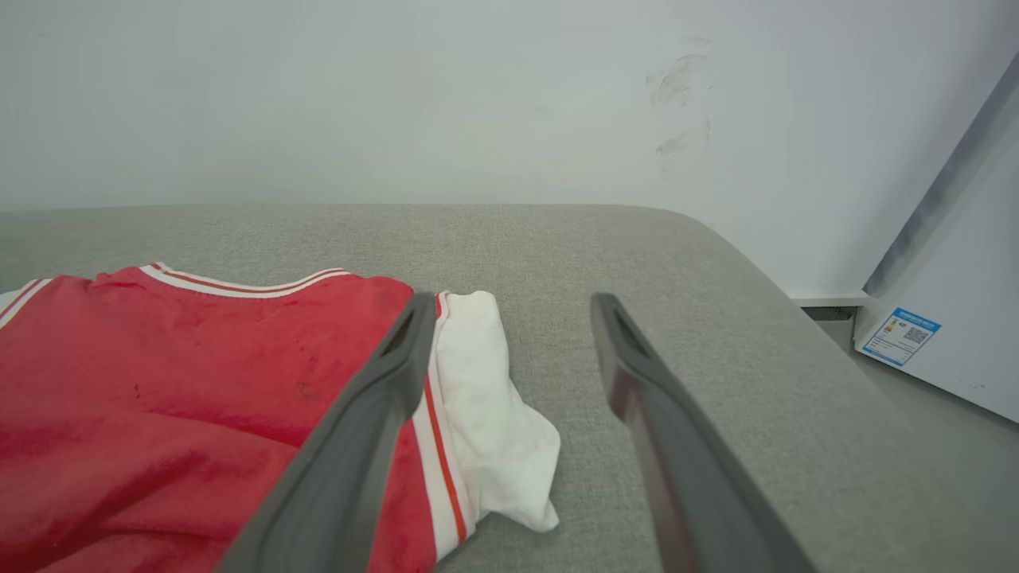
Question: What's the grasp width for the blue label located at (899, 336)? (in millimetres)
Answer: About 113 millimetres.

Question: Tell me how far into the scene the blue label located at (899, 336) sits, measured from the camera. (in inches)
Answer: About 27.9 inches.

